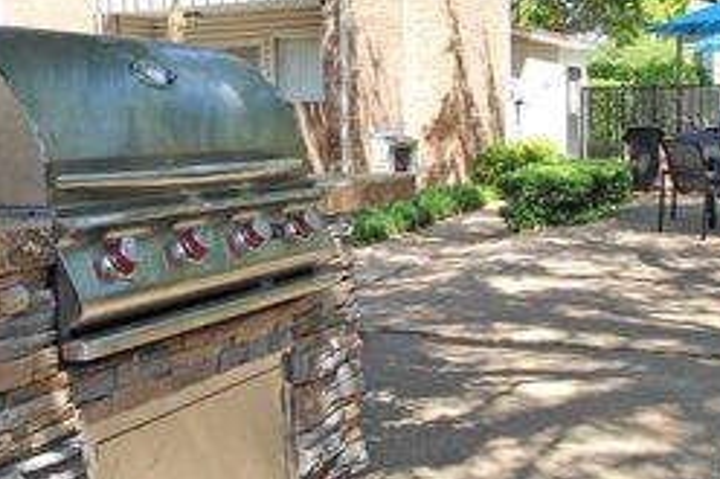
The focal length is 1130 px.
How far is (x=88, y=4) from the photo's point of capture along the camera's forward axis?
54.3 feet

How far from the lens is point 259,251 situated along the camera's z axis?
9.95 feet

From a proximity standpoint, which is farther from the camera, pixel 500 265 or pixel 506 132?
pixel 506 132

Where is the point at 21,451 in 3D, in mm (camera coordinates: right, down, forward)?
(-707, 441, 2360)

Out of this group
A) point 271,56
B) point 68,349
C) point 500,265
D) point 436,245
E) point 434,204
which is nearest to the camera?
point 68,349

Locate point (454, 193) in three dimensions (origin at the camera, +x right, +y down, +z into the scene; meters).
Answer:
(1.23, -0.61, 14.83)

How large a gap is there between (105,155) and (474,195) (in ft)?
42.2

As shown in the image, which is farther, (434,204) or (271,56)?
(271,56)

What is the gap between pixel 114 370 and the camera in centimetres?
266

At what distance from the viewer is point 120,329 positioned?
2.58 m

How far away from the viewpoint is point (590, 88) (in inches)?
836

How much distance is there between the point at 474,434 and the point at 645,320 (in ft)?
8.60

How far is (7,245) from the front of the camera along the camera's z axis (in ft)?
7.54

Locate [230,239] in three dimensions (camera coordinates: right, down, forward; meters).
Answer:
(-0.33, 0.00, 2.92)

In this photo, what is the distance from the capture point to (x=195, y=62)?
124 inches

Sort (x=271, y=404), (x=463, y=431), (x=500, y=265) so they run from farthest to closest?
(x=500, y=265) > (x=463, y=431) > (x=271, y=404)

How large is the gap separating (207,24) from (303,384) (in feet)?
45.9

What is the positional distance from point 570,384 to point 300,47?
36.7ft

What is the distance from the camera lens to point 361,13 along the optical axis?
15.4 m

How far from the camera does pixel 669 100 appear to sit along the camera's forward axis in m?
22.1

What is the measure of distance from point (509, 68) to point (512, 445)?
48.4ft

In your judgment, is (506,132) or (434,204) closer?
(434,204)

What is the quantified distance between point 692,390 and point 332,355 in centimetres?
277
